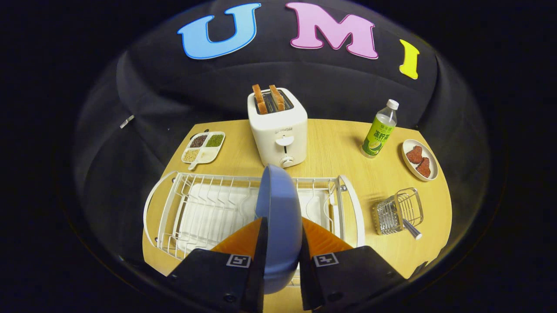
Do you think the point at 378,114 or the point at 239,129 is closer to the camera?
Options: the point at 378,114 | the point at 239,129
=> the point at 378,114
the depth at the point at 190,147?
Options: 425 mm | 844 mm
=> 425 mm
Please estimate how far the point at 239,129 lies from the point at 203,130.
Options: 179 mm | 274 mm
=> 179 mm
